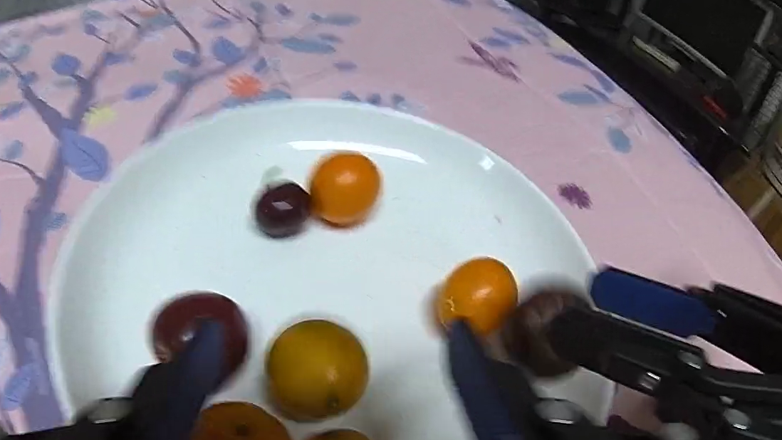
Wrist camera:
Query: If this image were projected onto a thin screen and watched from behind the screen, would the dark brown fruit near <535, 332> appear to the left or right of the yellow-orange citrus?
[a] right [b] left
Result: [b]
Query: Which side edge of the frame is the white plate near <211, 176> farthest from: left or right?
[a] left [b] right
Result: [b]
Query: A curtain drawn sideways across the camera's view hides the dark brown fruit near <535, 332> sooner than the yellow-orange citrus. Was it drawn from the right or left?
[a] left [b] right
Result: [b]
